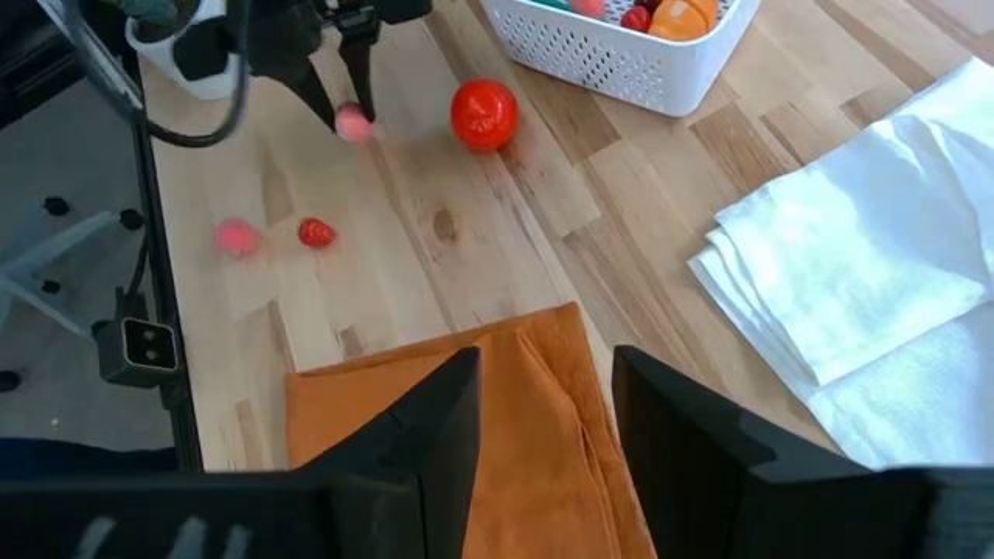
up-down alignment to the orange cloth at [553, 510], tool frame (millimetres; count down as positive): 183
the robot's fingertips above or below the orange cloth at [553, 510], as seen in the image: above
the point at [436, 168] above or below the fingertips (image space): above
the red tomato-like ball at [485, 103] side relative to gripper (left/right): left
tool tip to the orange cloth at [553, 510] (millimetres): 232
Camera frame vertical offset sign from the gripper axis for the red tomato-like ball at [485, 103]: up
